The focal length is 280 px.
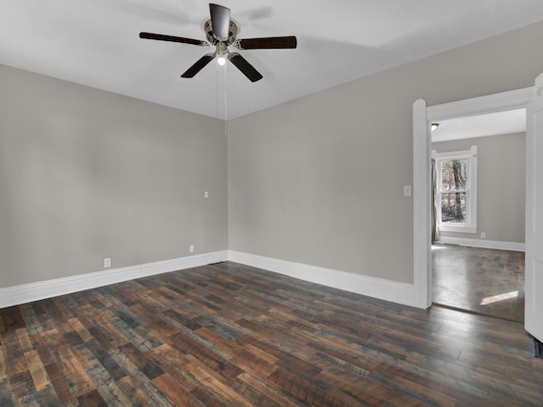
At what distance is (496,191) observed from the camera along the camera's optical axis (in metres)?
6.87

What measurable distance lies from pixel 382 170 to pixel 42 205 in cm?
417

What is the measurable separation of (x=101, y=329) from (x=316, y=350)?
1.97m

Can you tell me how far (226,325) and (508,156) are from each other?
7.46 meters

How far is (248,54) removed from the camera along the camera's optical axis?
117 inches

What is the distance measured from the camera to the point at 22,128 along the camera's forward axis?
321 cm

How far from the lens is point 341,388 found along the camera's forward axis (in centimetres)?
182

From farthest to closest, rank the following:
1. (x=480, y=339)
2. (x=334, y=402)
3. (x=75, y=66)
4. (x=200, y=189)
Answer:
(x=200, y=189) > (x=75, y=66) > (x=480, y=339) > (x=334, y=402)

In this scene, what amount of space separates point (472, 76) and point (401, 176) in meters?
1.15

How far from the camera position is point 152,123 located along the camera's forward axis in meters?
4.36

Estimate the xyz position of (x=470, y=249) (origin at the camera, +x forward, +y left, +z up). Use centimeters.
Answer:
(673, -461, -107)

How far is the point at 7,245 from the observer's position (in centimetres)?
310

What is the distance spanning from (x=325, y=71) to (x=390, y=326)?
2.86 meters

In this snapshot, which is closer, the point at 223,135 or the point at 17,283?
the point at 17,283

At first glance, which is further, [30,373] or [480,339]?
[480,339]

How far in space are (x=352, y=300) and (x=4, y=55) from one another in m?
4.70

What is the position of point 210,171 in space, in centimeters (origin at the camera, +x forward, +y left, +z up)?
(516, 112, 59)

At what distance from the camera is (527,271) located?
2594 mm

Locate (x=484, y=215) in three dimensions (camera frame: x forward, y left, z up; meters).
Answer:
(7.01, -5.12, -0.29)

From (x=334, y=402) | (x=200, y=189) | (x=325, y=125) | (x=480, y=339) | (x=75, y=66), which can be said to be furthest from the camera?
(x=200, y=189)

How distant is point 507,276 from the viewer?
441cm

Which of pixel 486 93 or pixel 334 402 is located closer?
pixel 334 402

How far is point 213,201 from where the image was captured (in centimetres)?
521
